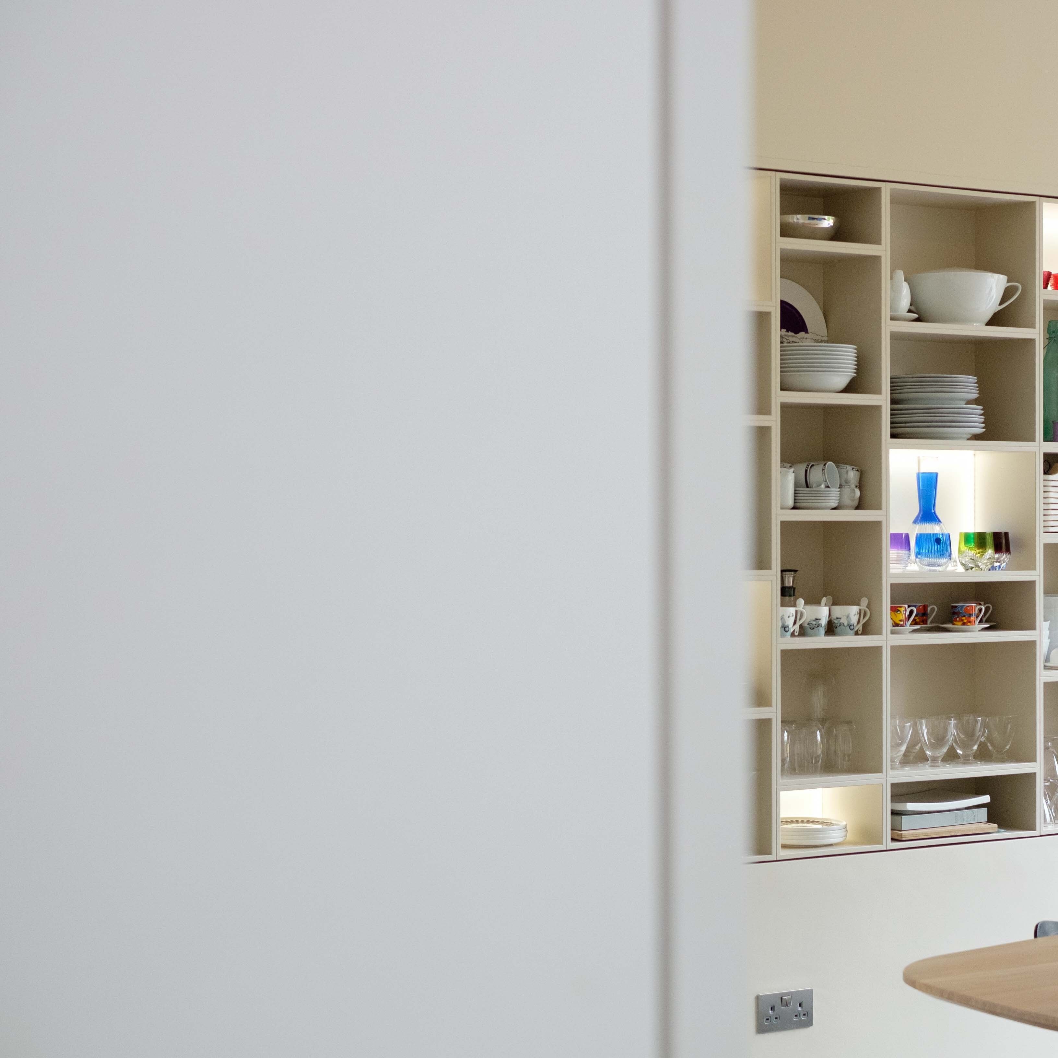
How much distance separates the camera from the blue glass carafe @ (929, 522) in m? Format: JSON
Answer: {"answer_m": 4.80}
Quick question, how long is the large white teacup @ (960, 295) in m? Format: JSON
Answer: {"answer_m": 0.25}
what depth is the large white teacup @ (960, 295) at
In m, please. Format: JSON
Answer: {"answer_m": 4.70}
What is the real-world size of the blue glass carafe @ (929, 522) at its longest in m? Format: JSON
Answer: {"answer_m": 0.27}
